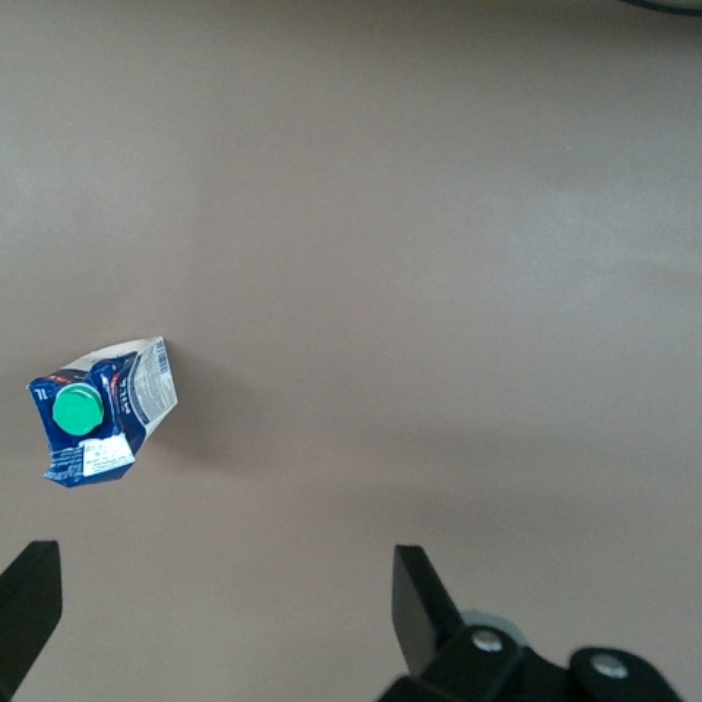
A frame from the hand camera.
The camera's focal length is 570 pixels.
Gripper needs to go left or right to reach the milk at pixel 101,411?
Relative to the gripper, the milk at pixel 101,411 is on the left.
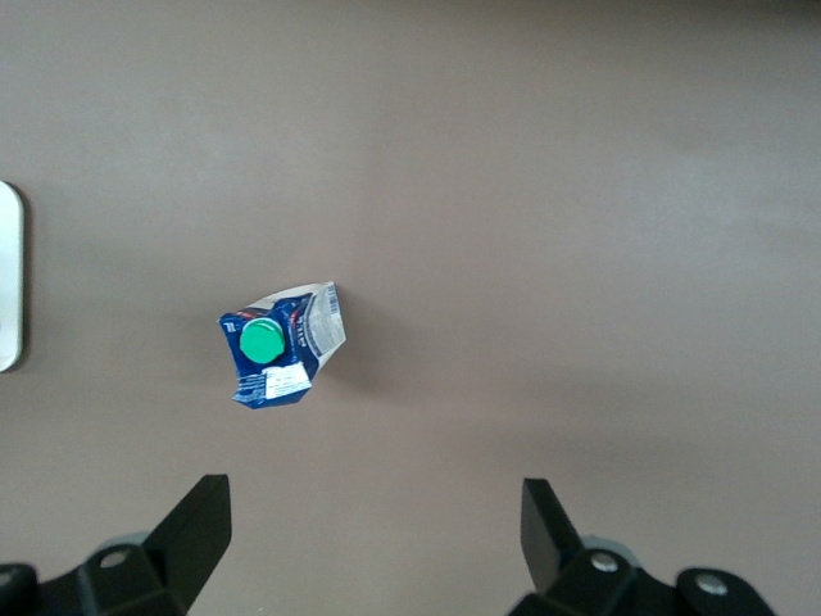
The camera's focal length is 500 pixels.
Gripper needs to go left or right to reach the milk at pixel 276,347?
Relative to the gripper, the milk at pixel 276,347 is on the left.
